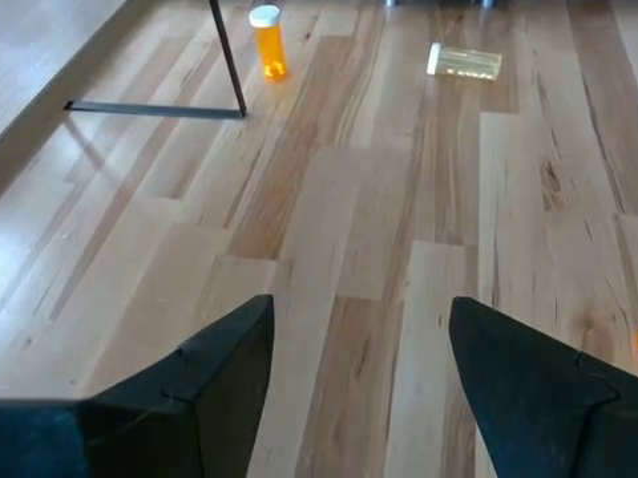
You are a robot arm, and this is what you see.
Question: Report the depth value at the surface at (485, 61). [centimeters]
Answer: 38.1 cm or so.

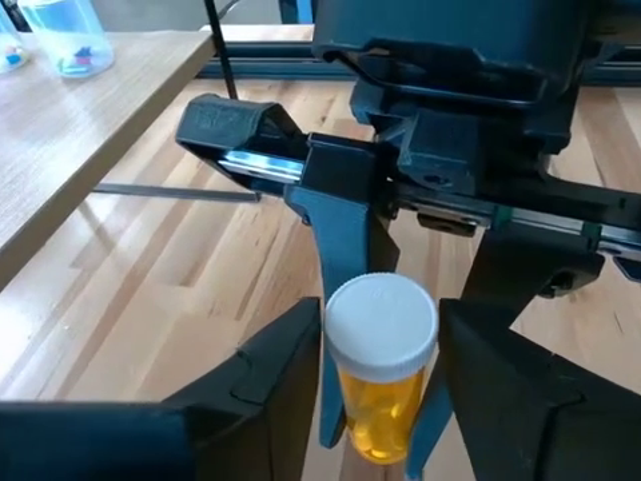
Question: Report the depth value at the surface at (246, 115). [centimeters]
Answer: 14.3 cm or so.

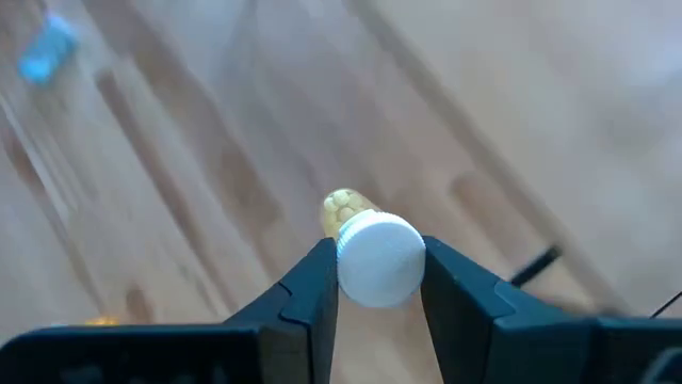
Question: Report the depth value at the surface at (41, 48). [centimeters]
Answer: 34.0 cm or so.

